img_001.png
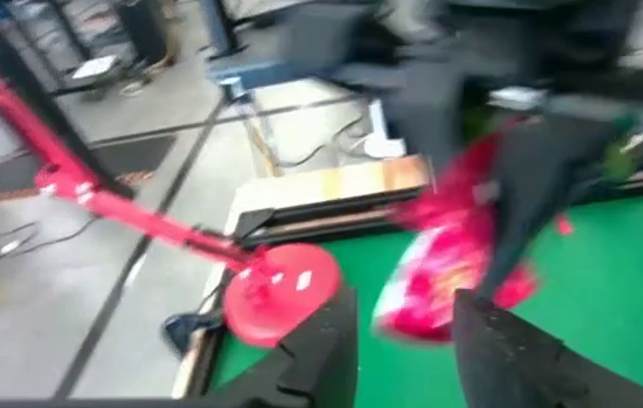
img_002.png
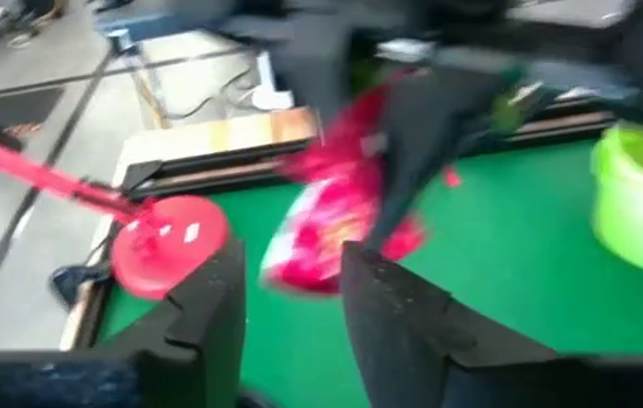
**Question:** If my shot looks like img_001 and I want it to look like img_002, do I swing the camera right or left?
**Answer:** Right.

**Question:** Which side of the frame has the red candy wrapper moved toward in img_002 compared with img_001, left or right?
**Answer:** Left.

